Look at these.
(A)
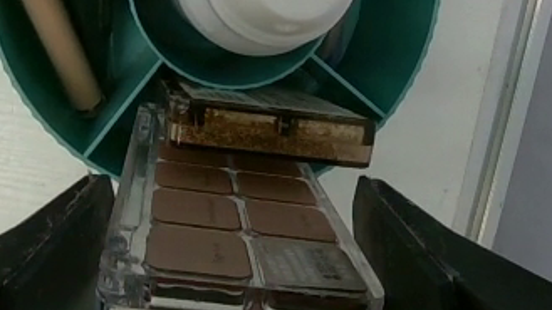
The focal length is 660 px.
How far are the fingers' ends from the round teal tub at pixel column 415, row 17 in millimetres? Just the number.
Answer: 116
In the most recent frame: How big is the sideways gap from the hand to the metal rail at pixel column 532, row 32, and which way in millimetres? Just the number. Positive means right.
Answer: +157
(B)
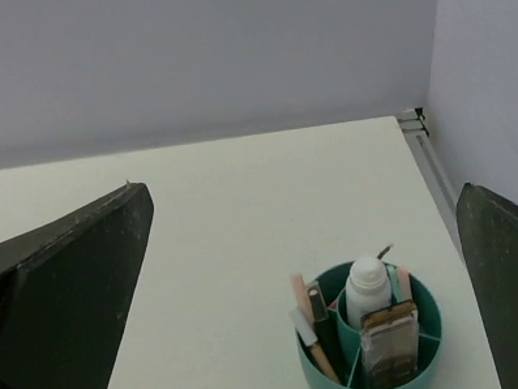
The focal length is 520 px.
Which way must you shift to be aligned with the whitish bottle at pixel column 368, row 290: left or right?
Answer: right
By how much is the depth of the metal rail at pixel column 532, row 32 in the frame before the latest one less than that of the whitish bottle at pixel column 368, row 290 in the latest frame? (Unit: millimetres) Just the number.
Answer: 114
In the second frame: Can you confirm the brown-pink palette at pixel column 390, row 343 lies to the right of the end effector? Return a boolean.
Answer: true
